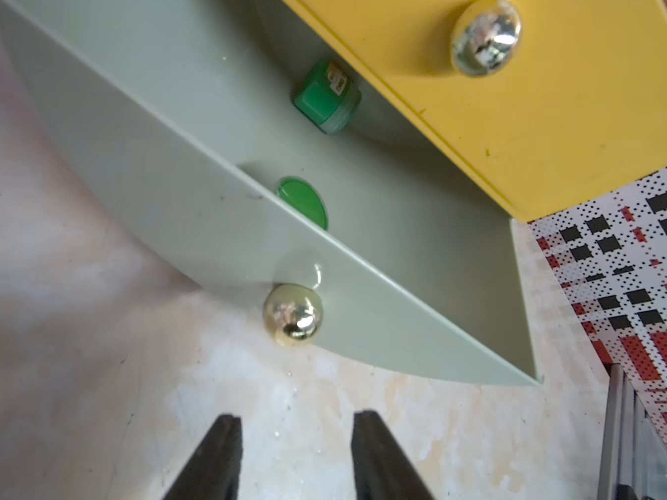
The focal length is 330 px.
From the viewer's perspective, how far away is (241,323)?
173 mm

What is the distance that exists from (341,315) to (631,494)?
1.551 ft

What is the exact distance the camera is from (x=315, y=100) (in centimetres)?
20.9

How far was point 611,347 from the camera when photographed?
1.888 feet

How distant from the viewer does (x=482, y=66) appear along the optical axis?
117mm

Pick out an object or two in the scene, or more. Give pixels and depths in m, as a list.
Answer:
- yellow drawer (533, 93): 0.139 m

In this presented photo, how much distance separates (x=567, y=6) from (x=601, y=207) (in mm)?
513

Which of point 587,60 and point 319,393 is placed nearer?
point 587,60

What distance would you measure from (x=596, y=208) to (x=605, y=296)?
130 millimetres

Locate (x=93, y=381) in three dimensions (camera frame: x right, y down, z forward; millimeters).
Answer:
(-95, 49, 122)

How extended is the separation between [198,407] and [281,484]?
0.178 ft

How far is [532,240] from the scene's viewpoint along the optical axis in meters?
0.514

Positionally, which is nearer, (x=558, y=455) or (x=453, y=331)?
(x=453, y=331)

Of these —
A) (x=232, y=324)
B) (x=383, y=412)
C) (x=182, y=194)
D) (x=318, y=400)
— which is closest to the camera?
(x=182, y=194)

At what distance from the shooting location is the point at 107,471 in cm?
11.7

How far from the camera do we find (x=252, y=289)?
0.402 feet

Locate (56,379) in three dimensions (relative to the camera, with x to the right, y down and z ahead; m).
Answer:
(-0.104, 0.046, 0.115)

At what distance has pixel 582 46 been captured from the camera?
4.92 inches
